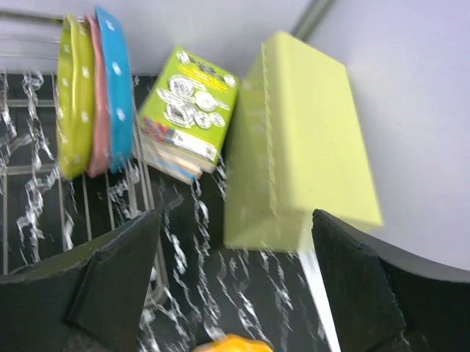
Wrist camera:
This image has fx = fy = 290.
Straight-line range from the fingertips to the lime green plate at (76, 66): 241 mm.
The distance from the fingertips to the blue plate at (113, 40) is 252 mm.
